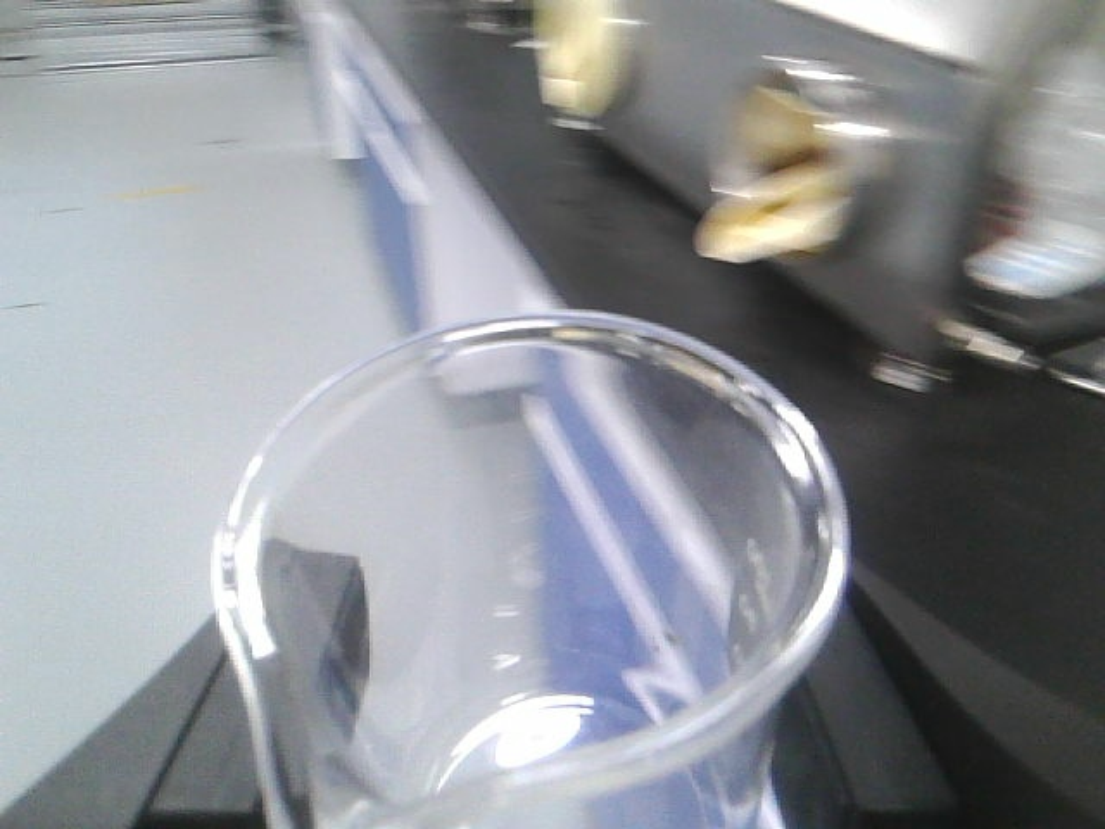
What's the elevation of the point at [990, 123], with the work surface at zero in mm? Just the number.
205
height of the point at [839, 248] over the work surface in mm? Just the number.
87
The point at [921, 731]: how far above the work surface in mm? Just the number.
306
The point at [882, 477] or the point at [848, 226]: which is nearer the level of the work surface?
point at [882, 477]
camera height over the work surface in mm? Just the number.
385
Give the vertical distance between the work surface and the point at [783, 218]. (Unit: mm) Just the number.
103
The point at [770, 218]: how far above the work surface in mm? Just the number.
100
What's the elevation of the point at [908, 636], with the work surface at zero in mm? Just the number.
308
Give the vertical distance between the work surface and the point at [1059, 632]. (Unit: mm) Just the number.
0
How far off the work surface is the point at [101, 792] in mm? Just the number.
314
